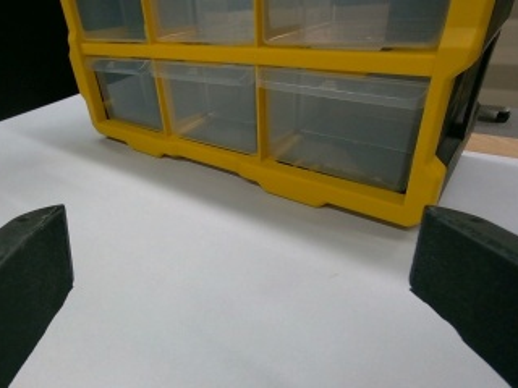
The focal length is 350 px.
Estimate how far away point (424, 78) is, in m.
0.199
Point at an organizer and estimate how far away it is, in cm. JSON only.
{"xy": [308, 92], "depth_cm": 24.3}
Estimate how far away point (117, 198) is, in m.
0.334
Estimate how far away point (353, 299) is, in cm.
20.3
